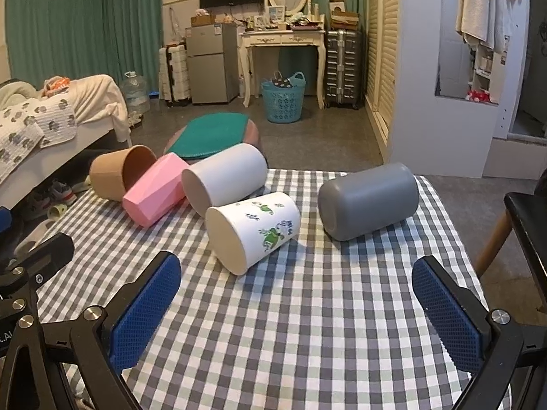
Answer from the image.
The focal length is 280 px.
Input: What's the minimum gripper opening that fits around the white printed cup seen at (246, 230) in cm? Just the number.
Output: 5.9
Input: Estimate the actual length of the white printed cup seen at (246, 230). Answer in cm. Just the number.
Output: 9.8
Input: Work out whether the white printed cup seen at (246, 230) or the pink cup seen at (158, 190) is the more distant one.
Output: pink cup
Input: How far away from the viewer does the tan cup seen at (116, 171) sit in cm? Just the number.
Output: 31.7
